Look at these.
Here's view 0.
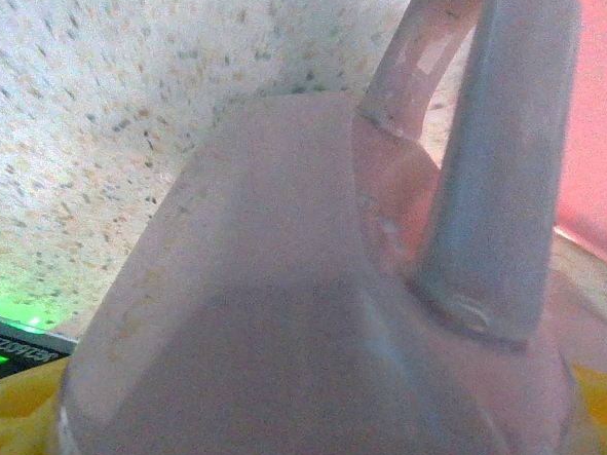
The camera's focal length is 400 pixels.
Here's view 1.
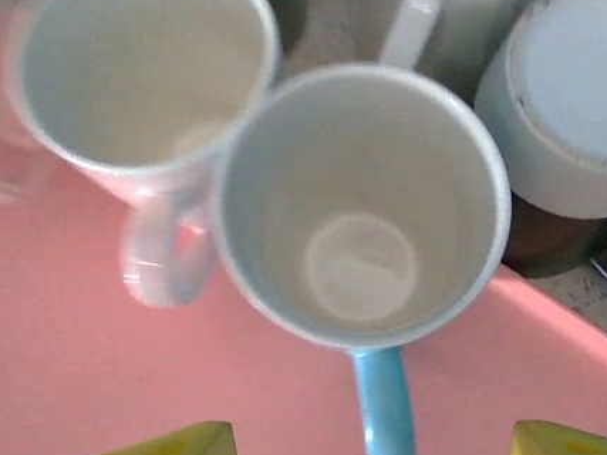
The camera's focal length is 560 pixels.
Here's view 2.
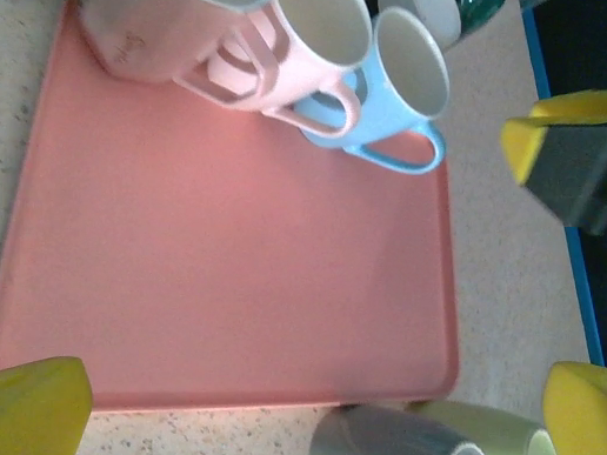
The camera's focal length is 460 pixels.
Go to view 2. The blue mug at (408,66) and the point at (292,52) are 0.124 m apart.
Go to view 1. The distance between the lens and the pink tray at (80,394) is 0.250 m.
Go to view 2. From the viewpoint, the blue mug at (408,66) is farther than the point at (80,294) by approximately 0.093 m.
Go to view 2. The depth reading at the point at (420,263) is 0.444 m.
